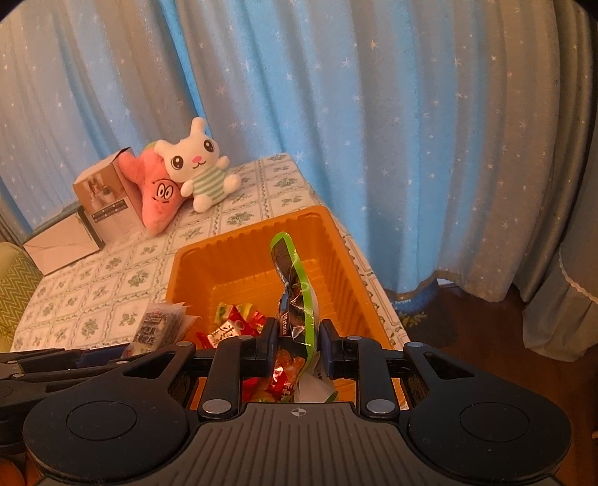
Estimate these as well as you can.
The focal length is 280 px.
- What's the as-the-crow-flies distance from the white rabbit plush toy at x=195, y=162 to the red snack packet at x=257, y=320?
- 368mm.
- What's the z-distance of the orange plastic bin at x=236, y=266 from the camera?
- 379mm.
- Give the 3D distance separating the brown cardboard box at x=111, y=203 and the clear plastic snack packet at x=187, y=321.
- 518mm.
